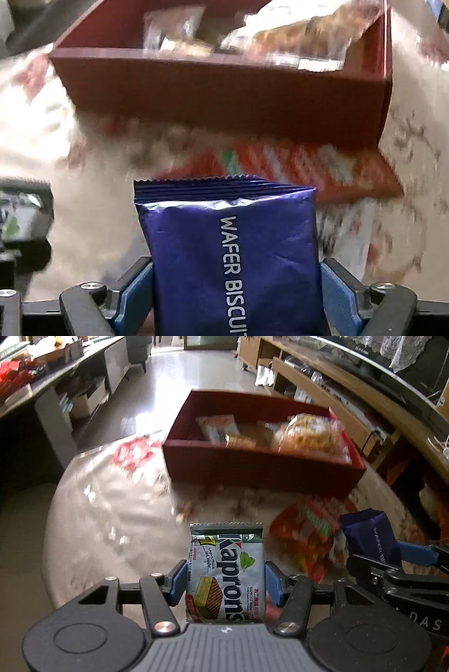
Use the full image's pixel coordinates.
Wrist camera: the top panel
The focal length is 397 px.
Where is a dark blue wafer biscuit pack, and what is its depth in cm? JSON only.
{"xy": [234, 275], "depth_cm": 12.3}
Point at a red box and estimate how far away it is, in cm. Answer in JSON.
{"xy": [226, 84], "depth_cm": 27.4}
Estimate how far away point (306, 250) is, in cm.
12.8
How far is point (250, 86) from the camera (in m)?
0.270
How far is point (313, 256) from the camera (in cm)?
12.8
